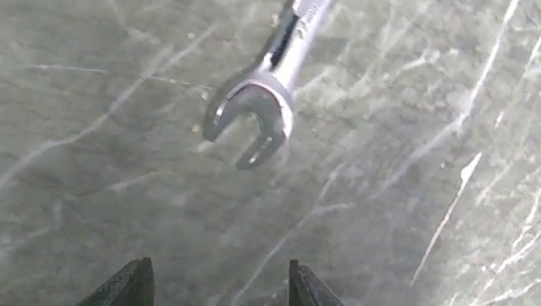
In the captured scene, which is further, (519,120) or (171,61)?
(519,120)

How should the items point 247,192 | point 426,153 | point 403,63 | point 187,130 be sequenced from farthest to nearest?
point 426,153 → point 403,63 → point 247,192 → point 187,130

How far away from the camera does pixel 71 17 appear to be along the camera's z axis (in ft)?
0.737

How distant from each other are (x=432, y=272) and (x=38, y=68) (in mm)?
290

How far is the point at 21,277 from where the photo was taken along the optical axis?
24.3 cm

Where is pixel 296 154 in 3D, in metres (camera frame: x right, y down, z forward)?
(0.013, 0.001, 0.301)

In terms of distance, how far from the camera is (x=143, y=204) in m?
0.264

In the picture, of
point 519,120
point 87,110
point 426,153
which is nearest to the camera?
point 87,110

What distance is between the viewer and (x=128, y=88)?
0.802ft

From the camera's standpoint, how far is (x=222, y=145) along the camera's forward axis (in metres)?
0.277

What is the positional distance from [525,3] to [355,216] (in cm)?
16.6

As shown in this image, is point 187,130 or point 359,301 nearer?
point 187,130

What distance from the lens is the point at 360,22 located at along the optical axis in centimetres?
29.8

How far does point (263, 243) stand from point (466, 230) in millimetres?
167

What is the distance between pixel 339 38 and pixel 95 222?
0.493ft

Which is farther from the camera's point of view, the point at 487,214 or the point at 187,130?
the point at 487,214

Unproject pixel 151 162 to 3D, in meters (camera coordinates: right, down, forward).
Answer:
(-0.055, 0.005, 0.260)

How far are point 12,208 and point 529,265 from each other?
394mm

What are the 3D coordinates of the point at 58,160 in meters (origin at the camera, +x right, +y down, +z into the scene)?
(-0.090, 0.004, 0.237)

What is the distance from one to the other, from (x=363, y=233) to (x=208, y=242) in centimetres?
10.5

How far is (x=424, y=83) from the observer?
1.097 feet

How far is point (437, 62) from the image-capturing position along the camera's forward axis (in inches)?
13.17

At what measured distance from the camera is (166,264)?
28.0cm
